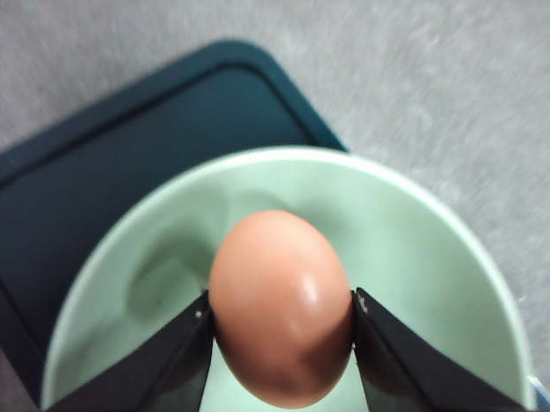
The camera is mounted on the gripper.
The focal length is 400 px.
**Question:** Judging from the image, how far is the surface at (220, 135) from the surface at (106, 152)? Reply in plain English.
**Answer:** ~5.2 centimeters

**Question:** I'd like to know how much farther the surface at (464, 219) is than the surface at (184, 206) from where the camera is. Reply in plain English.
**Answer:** About 7.0 centimeters further away.

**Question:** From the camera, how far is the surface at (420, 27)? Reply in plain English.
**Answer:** It's about 23.0 centimeters away.

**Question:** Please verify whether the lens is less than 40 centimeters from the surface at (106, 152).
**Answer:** Yes.

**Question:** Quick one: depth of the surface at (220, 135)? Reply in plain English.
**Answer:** 19.3 centimeters.

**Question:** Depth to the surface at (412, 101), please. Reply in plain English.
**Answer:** Around 21.5 centimeters.

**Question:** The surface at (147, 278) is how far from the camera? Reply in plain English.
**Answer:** I'd estimate 13.8 centimeters.

